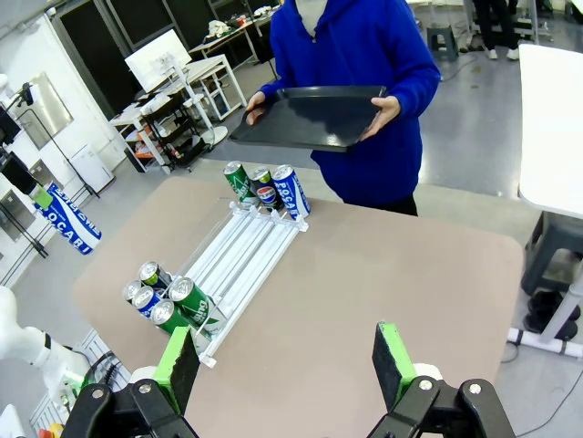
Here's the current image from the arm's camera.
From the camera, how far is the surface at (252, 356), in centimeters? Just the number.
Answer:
58.6
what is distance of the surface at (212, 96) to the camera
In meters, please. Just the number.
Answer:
3.850
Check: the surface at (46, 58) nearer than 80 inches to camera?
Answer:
no
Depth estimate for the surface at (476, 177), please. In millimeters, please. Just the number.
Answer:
1885
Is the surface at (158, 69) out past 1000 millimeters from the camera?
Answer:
yes
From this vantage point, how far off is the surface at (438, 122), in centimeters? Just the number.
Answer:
241.0
